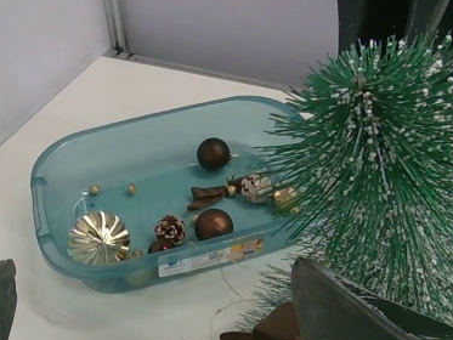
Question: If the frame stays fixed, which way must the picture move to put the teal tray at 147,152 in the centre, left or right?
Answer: right

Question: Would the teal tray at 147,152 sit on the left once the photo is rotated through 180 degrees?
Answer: no

